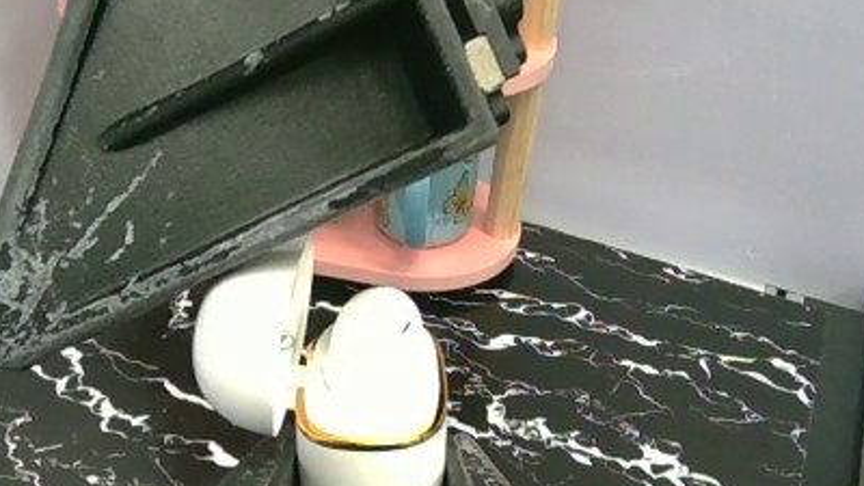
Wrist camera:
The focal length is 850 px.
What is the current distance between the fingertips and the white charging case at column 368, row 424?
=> 0.033m
